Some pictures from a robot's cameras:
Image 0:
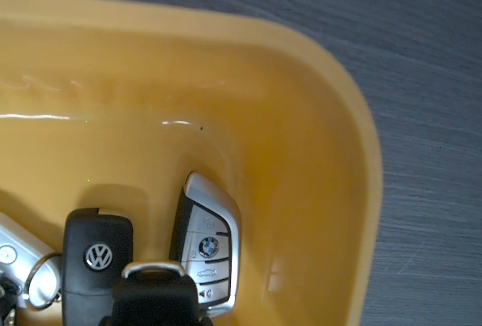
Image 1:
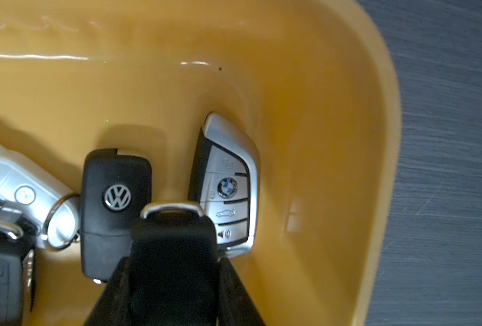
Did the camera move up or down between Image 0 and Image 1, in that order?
down
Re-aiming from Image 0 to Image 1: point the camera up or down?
down
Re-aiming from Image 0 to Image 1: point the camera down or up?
down
